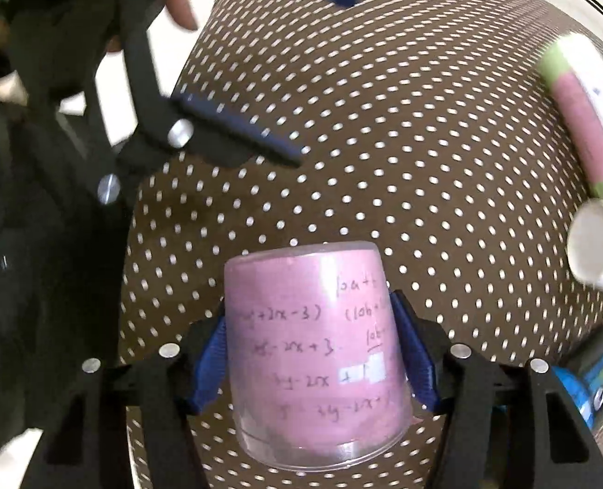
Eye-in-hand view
Find a pink cup. Give the pixel, then the depth in cm. (314, 350), 8 centimetres
